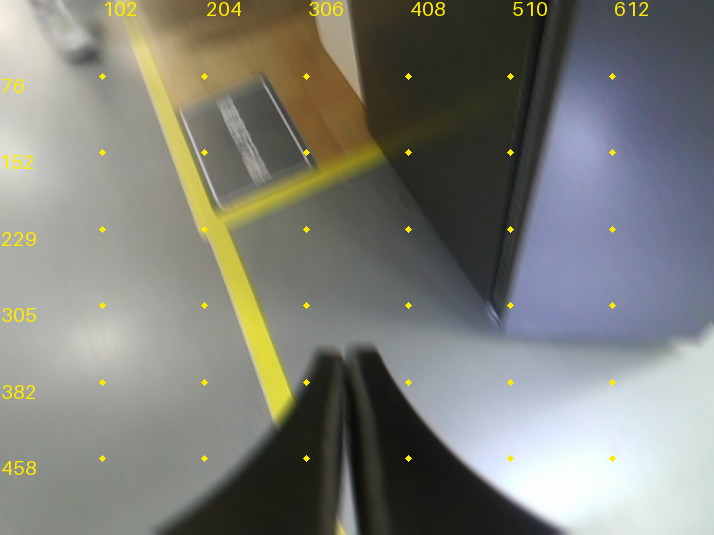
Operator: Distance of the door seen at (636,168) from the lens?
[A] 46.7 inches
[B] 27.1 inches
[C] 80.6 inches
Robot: [B]
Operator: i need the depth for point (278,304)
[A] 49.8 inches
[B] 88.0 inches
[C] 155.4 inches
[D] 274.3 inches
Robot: [A]
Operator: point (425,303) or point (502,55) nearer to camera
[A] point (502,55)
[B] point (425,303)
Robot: [A]
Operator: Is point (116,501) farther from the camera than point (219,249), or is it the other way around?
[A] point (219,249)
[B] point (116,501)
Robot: [A]
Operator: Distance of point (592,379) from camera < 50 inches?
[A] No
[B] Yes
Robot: [B]
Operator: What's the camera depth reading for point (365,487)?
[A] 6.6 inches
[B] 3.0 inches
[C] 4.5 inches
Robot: [B]
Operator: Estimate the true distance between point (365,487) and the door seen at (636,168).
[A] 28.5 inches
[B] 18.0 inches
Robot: [A]
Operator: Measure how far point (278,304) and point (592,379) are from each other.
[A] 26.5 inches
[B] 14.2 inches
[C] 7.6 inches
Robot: [A]
